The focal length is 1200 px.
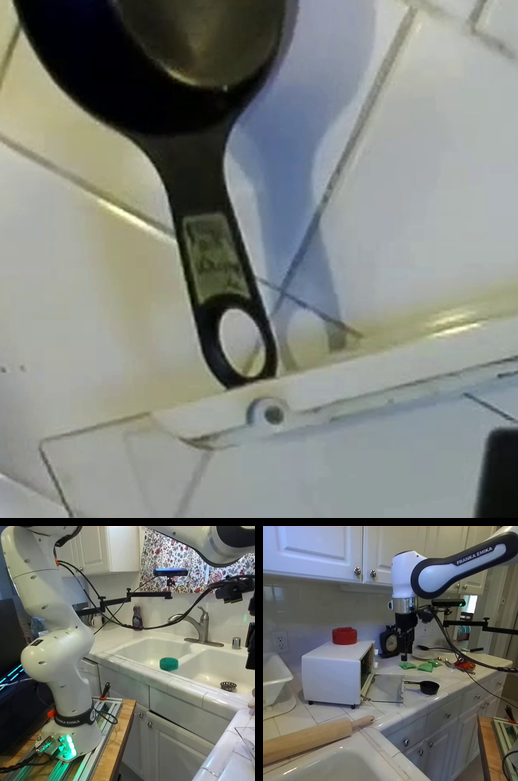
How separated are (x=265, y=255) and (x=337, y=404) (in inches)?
2.41

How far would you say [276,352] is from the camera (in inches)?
16.08

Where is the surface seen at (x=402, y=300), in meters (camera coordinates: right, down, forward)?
(0.046, 0.013, 0.391)

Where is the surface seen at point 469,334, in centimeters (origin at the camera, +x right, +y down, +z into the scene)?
(6.0, 2.2, 34.7)

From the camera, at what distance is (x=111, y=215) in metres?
0.42

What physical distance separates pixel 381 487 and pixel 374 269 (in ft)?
0.25

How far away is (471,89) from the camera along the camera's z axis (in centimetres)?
37.1

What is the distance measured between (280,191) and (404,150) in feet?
0.14

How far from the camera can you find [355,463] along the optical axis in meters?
0.41

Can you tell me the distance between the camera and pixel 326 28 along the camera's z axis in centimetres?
38.4

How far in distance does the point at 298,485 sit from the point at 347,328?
59mm

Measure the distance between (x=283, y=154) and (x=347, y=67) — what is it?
35 mm

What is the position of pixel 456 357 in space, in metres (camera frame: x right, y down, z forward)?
(0.057, 0.028, 0.349)

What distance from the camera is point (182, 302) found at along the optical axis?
16.44 inches

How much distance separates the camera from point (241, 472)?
1.385ft

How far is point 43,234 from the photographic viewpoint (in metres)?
0.43

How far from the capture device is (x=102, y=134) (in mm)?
416

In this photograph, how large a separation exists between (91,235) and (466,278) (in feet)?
0.41
